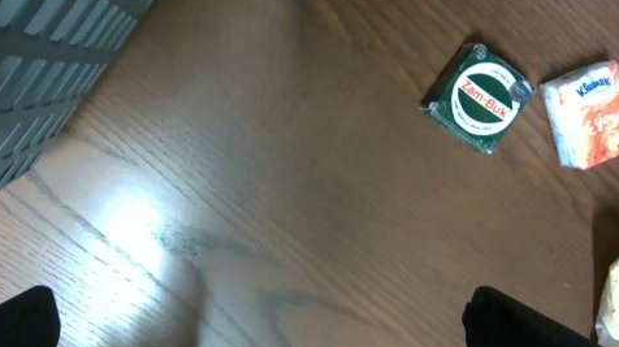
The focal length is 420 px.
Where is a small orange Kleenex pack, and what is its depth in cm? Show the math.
Pixel: (585, 96)
Edge pixels: (577, 70), (602, 161)
Size in the image = sqrt((602 - 577)^2 + (161 - 70)^2) = 94 px
Actual size: about 7.6 cm
Depth = focal length * actual size / size in the image = 420 * 7.6 / 94 = 34.0 cm
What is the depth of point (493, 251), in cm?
37.0
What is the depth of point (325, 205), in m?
0.36
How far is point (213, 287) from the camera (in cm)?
36.5
